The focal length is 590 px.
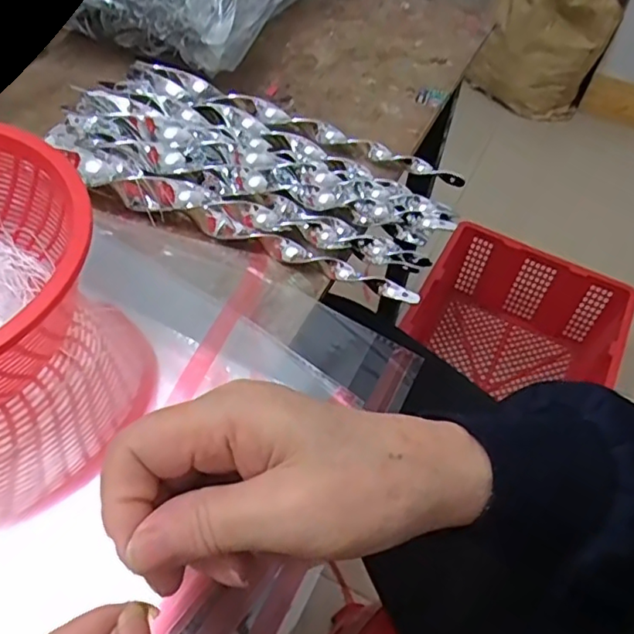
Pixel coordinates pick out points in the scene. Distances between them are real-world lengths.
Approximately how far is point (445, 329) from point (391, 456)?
1.107 m

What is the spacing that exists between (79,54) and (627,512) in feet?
1.856

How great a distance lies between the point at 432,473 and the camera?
205 millimetres

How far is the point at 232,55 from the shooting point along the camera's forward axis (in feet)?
1.687

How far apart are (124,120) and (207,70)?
0.439 ft

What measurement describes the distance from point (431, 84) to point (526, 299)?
869mm

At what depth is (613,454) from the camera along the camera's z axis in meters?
0.252

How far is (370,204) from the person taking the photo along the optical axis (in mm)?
404

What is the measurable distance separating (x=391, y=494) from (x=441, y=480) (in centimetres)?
2.0

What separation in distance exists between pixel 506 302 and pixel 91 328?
3.693ft

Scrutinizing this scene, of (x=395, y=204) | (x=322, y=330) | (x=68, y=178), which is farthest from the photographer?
(x=395, y=204)

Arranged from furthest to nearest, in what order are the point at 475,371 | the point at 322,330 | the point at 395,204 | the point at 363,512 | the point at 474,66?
the point at 474,66
the point at 475,371
the point at 395,204
the point at 322,330
the point at 363,512

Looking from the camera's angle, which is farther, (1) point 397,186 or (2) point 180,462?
(1) point 397,186

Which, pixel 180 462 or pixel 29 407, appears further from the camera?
pixel 29 407

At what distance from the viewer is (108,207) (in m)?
0.427

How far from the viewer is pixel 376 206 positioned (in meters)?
0.405

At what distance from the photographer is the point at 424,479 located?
0.665 feet

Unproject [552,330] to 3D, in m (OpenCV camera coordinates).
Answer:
(0.525, 0.030, 1.326)

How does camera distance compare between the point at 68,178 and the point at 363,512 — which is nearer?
the point at 363,512

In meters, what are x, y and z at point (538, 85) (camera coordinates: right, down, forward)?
(0.697, -0.729, 1.872)

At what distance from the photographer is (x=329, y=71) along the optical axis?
21.77 inches

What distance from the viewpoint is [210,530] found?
194 mm

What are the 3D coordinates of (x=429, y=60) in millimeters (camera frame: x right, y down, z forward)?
(109, -248, 575)
